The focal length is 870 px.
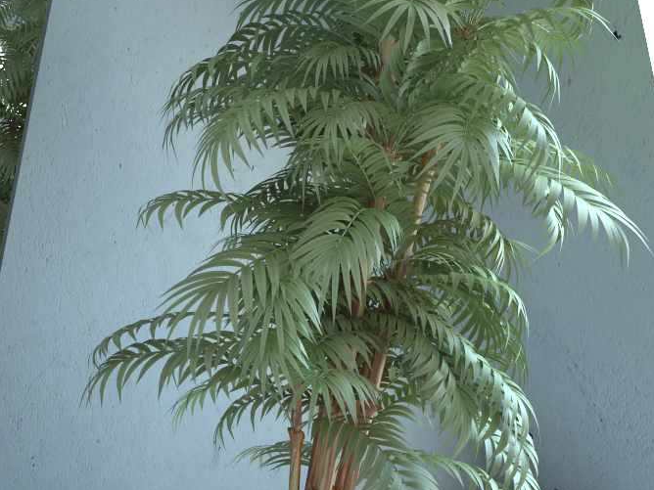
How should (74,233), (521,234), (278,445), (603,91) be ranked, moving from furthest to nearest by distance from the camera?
(521,234)
(74,233)
(603,91)
(278,445)

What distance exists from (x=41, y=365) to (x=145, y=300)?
36cm

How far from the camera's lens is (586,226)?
8.35 ft

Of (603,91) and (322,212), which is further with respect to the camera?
(603,91)

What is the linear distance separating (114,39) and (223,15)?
38 cm

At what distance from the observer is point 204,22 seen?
2.60 meters

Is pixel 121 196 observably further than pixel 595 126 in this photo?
Yes

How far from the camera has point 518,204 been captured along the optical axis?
107 inches

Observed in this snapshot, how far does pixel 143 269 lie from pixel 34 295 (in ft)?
1.10

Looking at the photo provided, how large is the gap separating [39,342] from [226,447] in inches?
29.9

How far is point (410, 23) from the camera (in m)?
1.28

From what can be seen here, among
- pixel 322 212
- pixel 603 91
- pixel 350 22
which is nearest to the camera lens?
pixel 322 212

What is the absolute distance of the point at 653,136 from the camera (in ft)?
7.27

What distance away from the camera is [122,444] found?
264 cm

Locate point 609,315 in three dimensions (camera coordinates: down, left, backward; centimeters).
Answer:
(21, -84, -267)

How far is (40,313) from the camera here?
242 cm

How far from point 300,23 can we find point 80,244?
106 centimetres

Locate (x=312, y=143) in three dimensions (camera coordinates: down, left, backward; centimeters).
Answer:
(-17, 2, -142)

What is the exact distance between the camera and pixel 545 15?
1418 mm

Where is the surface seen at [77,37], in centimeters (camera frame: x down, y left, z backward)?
(-58, 70, -237)

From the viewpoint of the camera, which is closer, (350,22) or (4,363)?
(350,22)

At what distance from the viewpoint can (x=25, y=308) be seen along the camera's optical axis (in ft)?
7.85

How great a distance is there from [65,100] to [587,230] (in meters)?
1.54
